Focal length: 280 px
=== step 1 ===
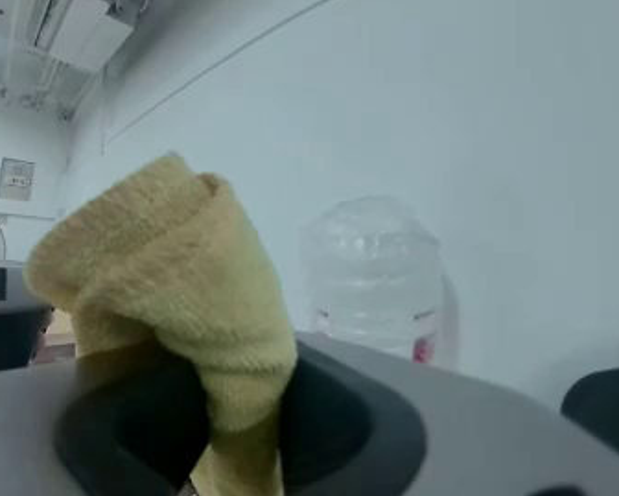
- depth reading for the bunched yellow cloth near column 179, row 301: 0.070m.
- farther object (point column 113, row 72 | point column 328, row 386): Point column 113, row 72.
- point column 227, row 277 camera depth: 0.076m.
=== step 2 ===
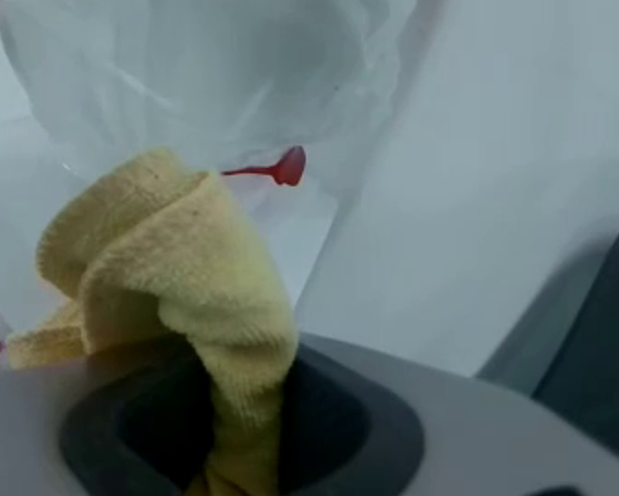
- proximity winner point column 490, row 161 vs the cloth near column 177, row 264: The cloth near column 177, row 264.
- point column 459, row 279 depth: 0.337m.
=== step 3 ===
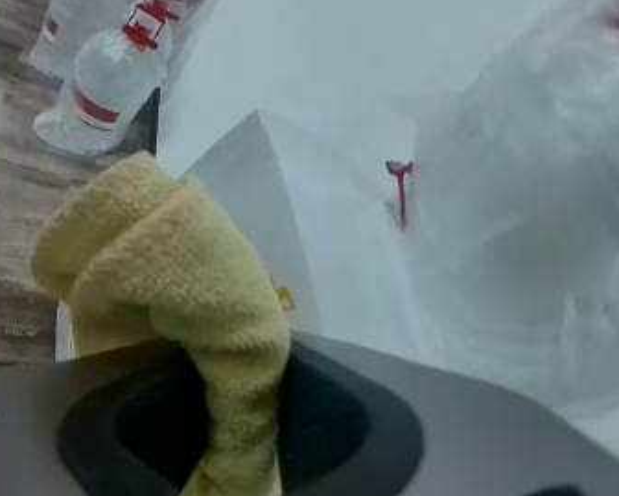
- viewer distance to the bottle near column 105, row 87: 0.576m.
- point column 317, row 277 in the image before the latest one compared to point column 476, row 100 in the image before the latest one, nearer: Point column 476, row 100 in the image before the latest one.
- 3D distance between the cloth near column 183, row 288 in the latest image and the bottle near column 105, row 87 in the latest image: 0.860m.
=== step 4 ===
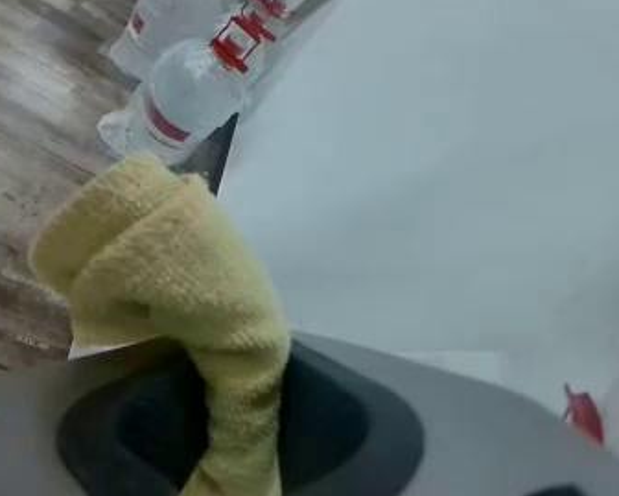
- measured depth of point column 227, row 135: 1.079m.
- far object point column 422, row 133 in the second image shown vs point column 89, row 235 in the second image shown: Point column 422, row 133 in the second image shown.
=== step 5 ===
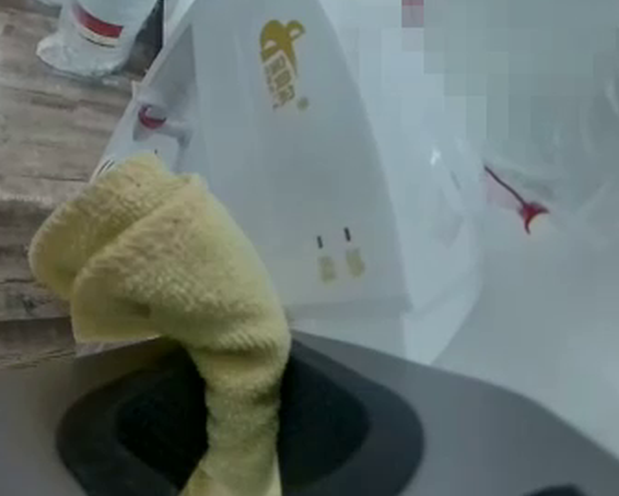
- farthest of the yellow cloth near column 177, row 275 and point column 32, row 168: Point column 32, row 168.
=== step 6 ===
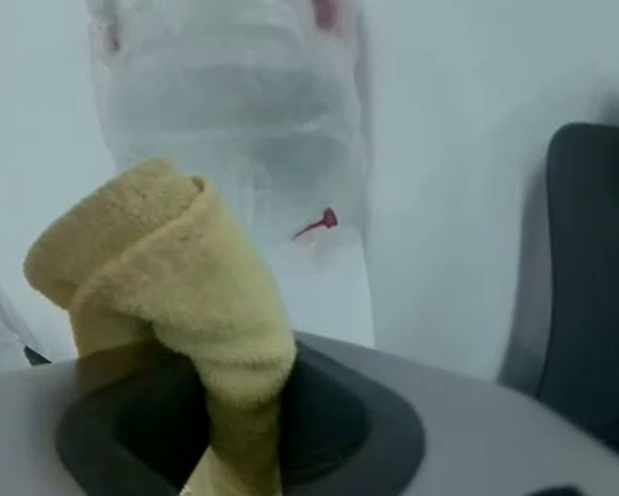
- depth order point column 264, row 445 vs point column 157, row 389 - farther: Point column 264, row 445.
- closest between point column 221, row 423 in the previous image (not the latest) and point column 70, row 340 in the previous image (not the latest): Point column 221, row 423 in the previous image (not the latest).
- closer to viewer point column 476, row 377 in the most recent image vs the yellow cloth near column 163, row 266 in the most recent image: The yellow cloth near column 163, row 266 in the most recent image.
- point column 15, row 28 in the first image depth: 0.973m.
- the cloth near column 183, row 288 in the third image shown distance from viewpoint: 0.072m.
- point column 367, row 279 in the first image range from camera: 0.477m.
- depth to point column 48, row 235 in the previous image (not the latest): 0.062m.
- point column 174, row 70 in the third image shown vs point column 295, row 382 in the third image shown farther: Point column 174, row 70 in the third image shown.
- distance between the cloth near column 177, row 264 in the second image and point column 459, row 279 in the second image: 0.343m.
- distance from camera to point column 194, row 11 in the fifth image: 0.173m.
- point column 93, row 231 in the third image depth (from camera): 0.066m.
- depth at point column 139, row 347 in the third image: 0.082m.
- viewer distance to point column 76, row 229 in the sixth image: 0.061m.
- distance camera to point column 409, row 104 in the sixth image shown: 0.374m.
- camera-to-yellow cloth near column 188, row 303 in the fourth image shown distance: 0.073m.
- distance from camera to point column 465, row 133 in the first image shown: 0.606m.
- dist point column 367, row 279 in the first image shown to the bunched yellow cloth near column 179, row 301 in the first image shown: 0.428m.
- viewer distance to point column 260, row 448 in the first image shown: 0.100m.
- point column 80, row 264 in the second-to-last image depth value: 0.067m.
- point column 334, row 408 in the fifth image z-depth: 0.078m.
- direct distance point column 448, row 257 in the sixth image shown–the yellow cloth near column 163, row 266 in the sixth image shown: 0.478m.
